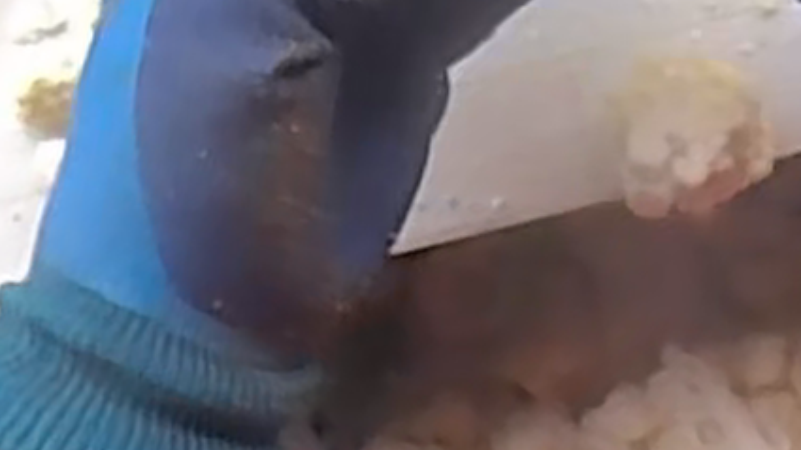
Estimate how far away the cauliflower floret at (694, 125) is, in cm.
40.8
